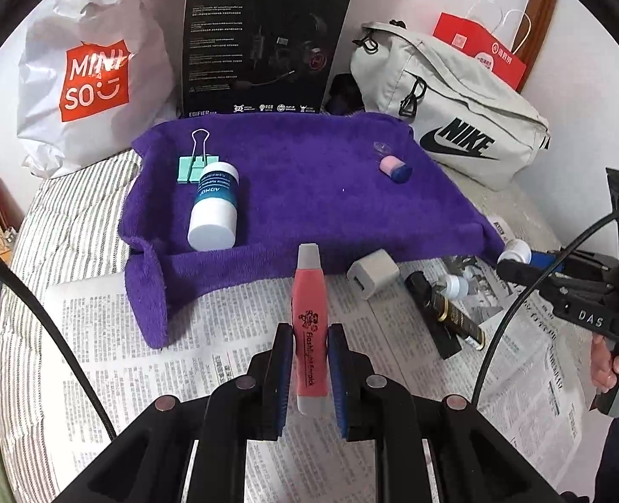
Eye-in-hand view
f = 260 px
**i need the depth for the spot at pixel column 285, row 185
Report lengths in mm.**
258 millimeters

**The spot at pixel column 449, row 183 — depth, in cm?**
28.2 centimeters

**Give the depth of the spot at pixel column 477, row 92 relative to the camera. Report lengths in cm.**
31.2 centimeters

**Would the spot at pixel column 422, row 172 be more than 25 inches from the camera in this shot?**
No

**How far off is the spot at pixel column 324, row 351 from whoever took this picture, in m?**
0.115 meters

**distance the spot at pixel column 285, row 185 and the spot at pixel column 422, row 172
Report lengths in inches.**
7.3 inches

